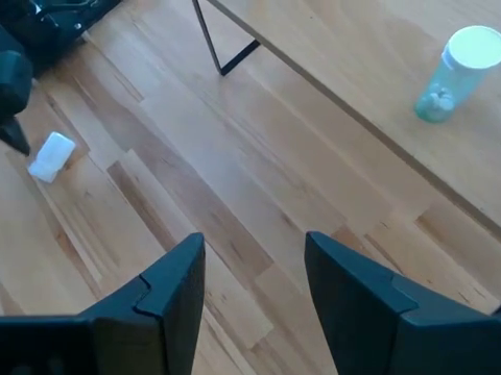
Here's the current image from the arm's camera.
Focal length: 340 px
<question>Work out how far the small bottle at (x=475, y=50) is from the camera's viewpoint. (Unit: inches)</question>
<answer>6.7</answer>
